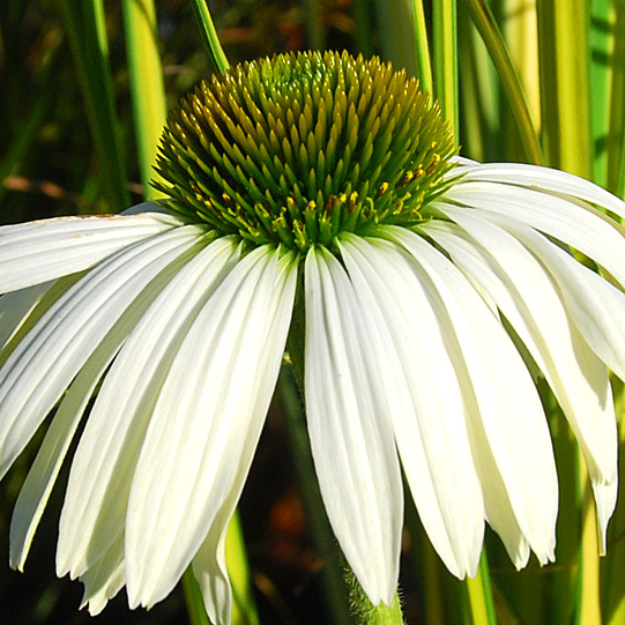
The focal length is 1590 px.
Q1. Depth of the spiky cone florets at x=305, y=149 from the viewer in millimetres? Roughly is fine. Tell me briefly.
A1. Close to 186 millimeters.

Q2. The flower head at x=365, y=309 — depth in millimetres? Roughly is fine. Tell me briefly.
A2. Roughly 158 millimeters.

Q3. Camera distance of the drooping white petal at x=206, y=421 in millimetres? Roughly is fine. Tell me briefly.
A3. Somewhere near 156 millimeters.

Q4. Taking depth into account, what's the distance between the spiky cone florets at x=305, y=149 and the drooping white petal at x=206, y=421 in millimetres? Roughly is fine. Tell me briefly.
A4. About 45 millimeters apart.

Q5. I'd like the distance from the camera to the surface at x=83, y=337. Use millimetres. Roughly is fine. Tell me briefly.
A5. That's 163 millimeters.

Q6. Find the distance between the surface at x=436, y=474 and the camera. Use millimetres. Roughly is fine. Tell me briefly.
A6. It's 152 millimeters away.

